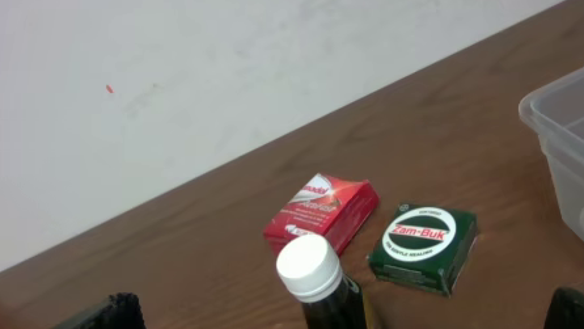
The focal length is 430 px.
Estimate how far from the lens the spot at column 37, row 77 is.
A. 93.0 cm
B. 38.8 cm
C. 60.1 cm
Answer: C
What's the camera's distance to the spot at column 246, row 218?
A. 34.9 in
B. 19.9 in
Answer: B
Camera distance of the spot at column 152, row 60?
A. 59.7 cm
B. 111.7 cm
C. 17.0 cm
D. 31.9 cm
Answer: A
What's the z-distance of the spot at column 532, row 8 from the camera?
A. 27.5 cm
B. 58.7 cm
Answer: B
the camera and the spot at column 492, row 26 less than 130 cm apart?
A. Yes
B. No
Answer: A
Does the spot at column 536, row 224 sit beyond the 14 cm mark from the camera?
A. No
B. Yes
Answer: B
